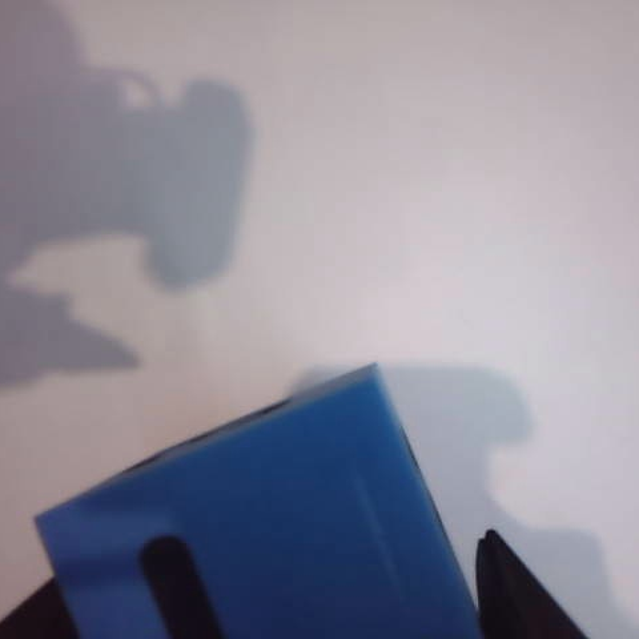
**from the fingertips, is the blue block at <298, 511> under 60mm away**
yes

